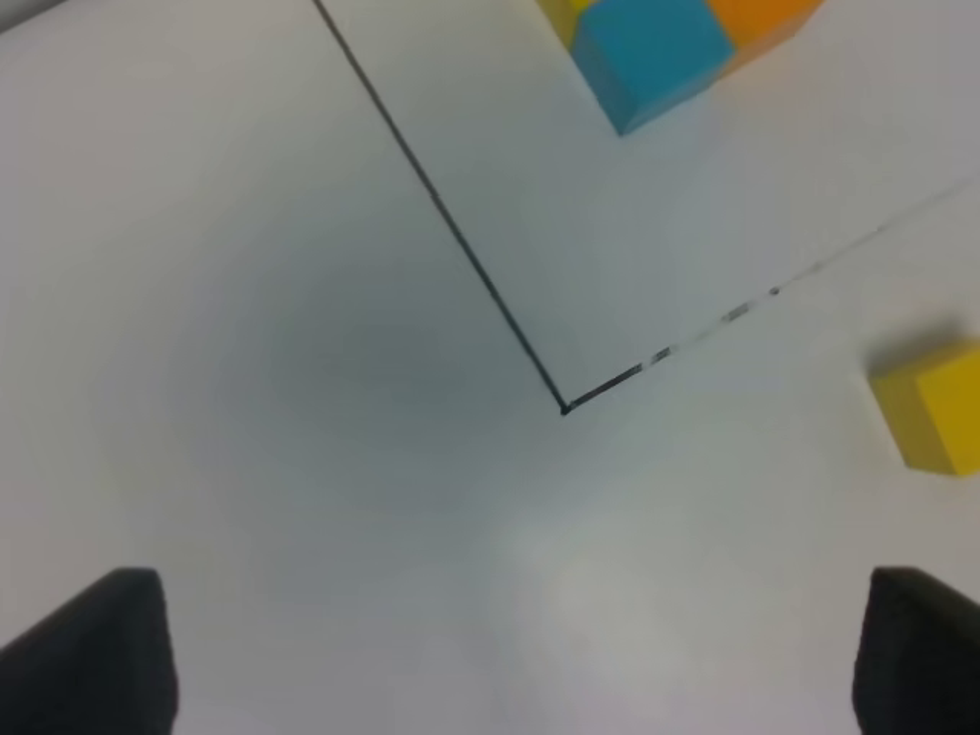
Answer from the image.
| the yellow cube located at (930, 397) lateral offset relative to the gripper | right 15 cm |
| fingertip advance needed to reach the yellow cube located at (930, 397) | 20 cm |
